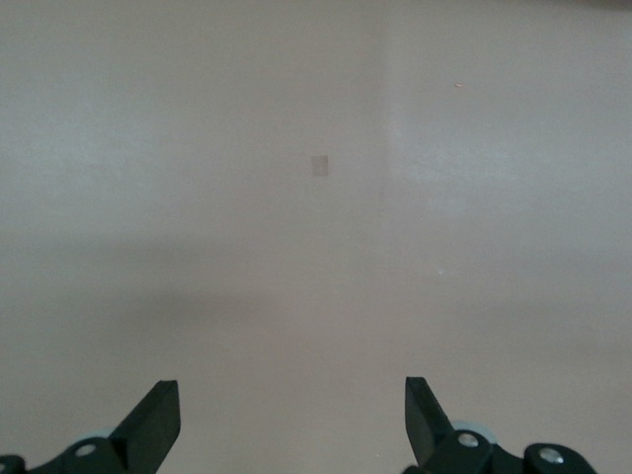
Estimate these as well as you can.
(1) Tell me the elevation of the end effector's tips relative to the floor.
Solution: The tips are 414 mm up.
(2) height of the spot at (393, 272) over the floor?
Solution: It's 0 mm up.
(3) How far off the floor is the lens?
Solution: The camera is at 569 mm.
